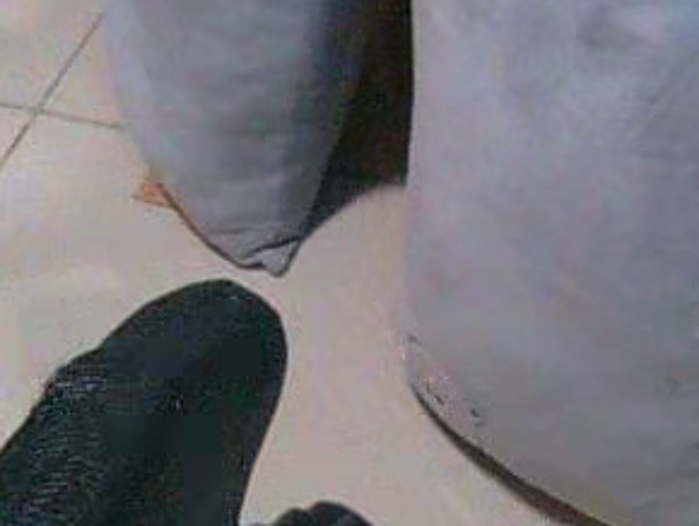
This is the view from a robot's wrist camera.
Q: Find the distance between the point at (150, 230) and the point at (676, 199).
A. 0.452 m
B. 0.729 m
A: A.
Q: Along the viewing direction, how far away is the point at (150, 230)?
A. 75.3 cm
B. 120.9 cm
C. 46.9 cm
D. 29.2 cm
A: A.
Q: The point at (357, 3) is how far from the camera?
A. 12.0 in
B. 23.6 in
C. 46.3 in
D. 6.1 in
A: B.
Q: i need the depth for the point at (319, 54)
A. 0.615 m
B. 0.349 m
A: A.
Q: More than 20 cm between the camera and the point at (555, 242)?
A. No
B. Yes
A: B.
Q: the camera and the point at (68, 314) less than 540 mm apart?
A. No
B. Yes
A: A.
